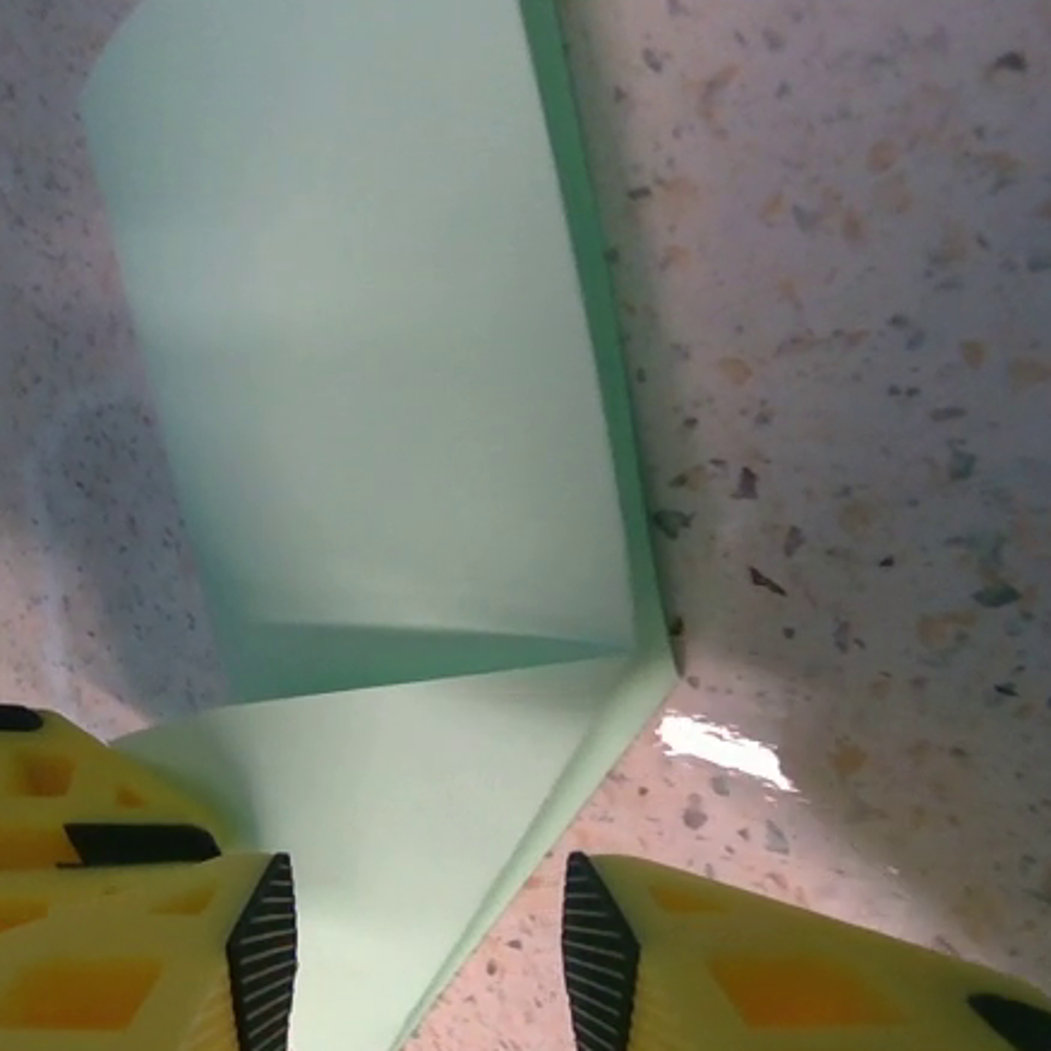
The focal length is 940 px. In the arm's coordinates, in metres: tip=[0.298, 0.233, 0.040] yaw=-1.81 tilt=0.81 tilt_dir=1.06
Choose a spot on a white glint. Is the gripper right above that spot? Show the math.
White glint: pixel (709, 742)
Spot straight below the gripper: (616, 781)
Gap right in the picture ≈ 0.012 m
Gap up in the picture ≈ 0.009 m
Picture right, in the arm's axes = (cos(yaw), sin(yaw)) = (cos(-1.81), sin(-1.81)) = (-0.237, -0.972)
Picture up, in the arm's axes = (-sin(yaw), cos(yaw)) = (0.972, -0.237)
Move = gap right × picture right + gap up × picture up = 0.012 × (-0.237, -0.972) + 0.009 × (0.972, -0.237) = (0.006, -0.014) m
Target = tip + move = (0.298, 0.233) + (0.006, -0.014) = (0.304, 0.219) m
Distance to move = √(0.006² + (-0.014)²) = 0.015 m
Lined up (within 0.02 m)? 0.015 < 0.02, so yes
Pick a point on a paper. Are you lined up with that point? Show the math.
Paper: pixel (329, 145)
Spot straight below the gripper: (616, 781)
Gap right in the picture ≈ -0.047 m
Gap up in the picture ≈ 0.077 m
Picture right, in the arm's axes = (cos(yaw), sin(yaw)) = (cos(-1.81), sin(-1.81)) = (-0.237, -0.972)
Picture up, in the arm's axes = (-sin(yaw), cos(yaw)) = (0.972, -0.237)
Move = gap right × picture right + gap up × picture up = -0.047 × (-0.237, -0.972) + 0.077 × (0.972, -0.237) = (0.086, 0.027) m
Target = tip + move = (0.298, 0.233) + (0.086, 0.027) = (0.384, 0.260) m
Distance to move = √(0.086² + 0.027²) = 0.090 m
Lined up (within 0.02 m)? 0.090 ≥ 0.02, so no
